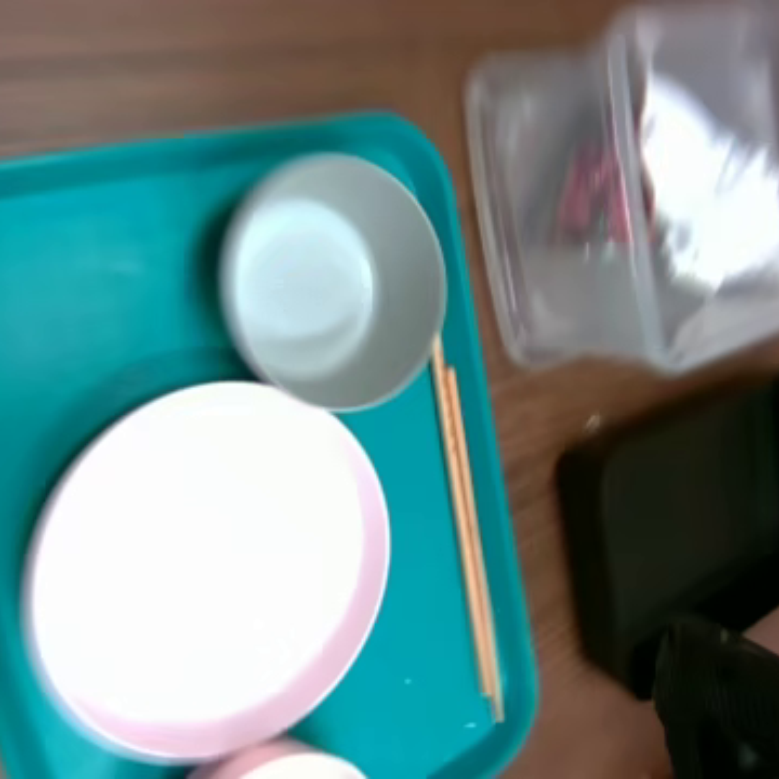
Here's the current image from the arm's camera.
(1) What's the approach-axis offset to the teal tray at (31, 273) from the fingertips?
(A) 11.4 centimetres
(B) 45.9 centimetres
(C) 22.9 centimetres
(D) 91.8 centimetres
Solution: (C)
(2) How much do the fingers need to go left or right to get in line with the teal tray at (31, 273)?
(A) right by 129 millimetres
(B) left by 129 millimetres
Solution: (B)
